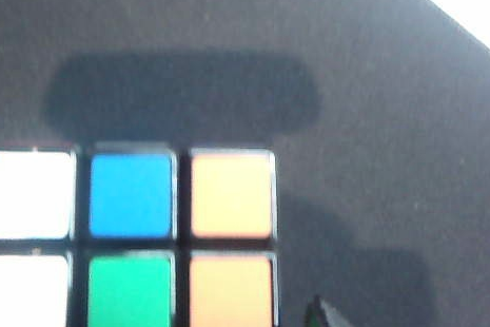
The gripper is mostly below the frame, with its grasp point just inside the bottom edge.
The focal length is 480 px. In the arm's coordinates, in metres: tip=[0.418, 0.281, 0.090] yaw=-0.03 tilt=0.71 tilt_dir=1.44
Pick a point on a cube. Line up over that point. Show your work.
Cube: at (131, 256)
Where the gripper would land: (134, 313)
Offset right in the picture ≈ -0.001 m
Offset up in the picture ≈ 0.012 m
Picture right, in the arm's axes = (cos(yaw), sin(yaw)) = (cos(-0.03), sin(-0.03)) = (1.000, -0.030)
Picture up, in the arm's axes = (-sin(yaw), cos(yaw)) = (0.030, 1.000)
Move = offset right * picture right + offset up * picture up = -0.001 * (1.000, -0.030) + 0.012 * (0.030, 1.000) = (-0.001, 0.012) m
New position = tip + move = (0.418, 0.281) + (-0.001, 0.012) = (0.417, 0.293) m
Length of the move = sqrt((-0.001)^2 + 0.012^2) = 0.012 m
Lined up already (within 0.02 m)? 0.012 < 0.02, so yes
